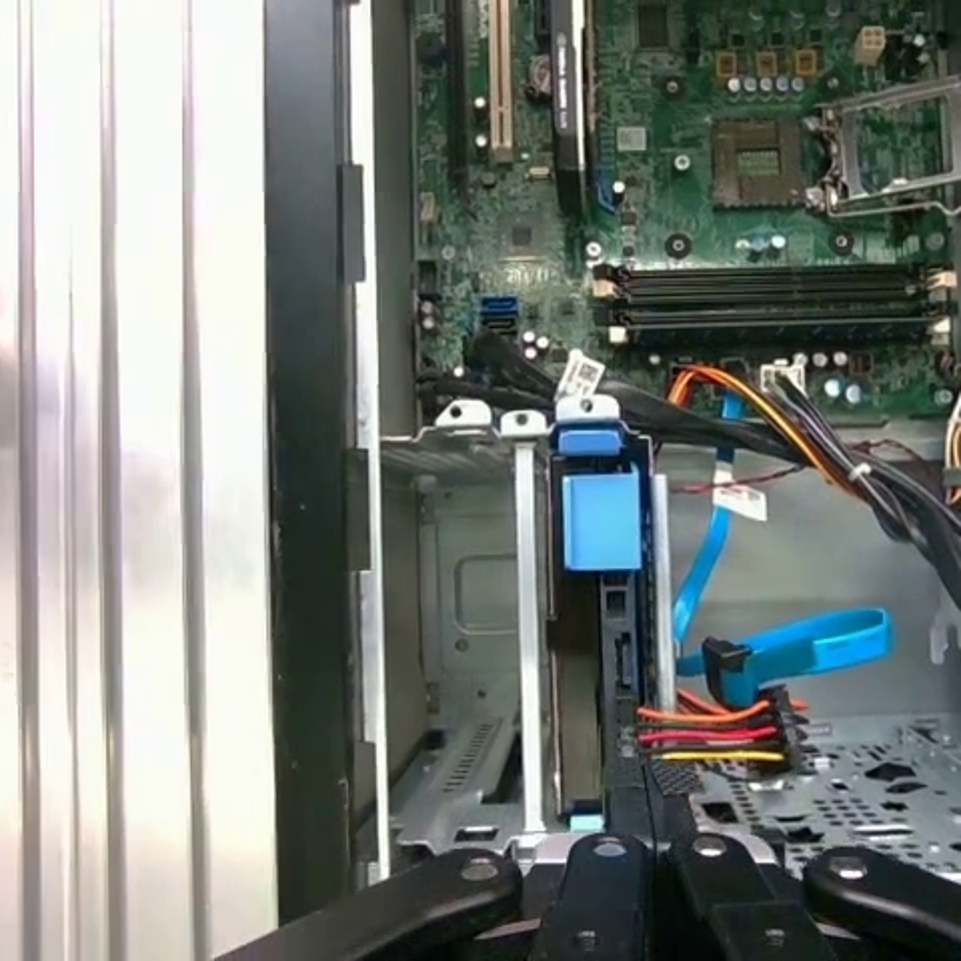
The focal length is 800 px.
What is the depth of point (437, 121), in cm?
36.4
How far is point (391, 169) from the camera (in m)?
0.326
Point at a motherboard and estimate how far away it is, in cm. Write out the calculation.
Location: (627, 159)
Endpoints: (417, 212), (941, 212)
Apparent span = 941 − 417 = 524 px
Actual span ≈ 23.8 cm
Distance = focal length × actual span / apparent span = 800 × 23.8 / 524 = 36.3 cm
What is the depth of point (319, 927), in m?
0.093
